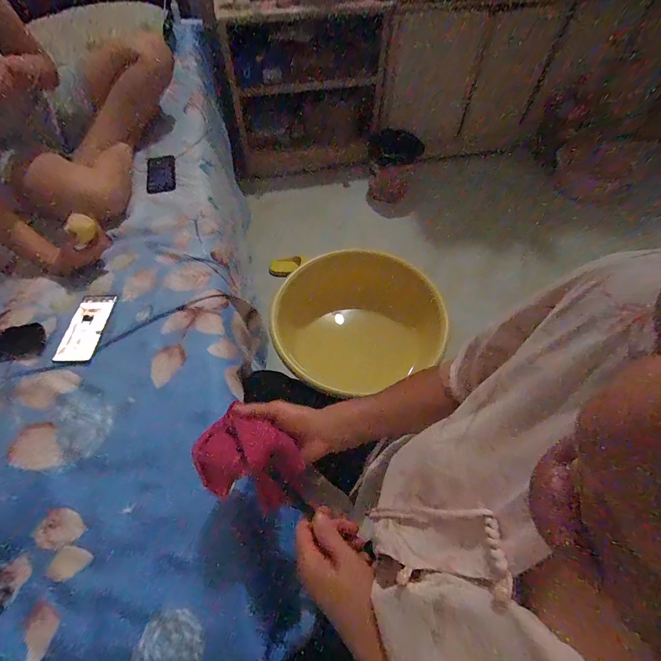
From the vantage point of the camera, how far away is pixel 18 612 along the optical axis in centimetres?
44.8

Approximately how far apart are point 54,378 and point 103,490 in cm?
25.3

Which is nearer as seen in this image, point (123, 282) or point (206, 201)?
point (123, 282)

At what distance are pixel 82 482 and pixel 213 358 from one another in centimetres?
27.8

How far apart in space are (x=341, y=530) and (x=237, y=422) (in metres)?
0.186

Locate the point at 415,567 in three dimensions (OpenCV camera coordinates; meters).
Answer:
(0.073, 0.204, 0.302)

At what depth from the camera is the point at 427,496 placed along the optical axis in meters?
0.325

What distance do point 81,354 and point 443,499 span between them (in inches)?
27.30

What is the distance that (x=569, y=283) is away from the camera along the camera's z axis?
9.90 inches

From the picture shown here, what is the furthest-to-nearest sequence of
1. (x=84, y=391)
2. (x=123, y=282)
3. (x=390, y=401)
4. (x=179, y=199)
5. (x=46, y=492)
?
(x=179, y=199), (x=123, y=282), (x=84, y=391), (x=46, y=492), (x=390, y=401)

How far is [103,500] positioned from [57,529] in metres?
0.064

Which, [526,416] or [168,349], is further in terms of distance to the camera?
[168,349]

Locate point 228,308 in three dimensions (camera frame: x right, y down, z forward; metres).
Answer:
(-0.232, -0.050, 0.793)

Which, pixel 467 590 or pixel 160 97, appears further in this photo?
pixel 160 97

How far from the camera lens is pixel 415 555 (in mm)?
309

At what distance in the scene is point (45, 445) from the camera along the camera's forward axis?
57.8cm

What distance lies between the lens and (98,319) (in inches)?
28.48

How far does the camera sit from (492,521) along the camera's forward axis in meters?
0.259

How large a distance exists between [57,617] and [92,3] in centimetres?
124.4

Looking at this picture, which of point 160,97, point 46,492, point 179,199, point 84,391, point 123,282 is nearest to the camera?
point 46,492

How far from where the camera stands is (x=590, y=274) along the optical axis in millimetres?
241

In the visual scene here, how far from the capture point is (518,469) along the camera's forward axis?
255 mm

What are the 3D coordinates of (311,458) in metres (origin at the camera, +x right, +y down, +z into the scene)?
(-0.024, 0.165, 0.453)
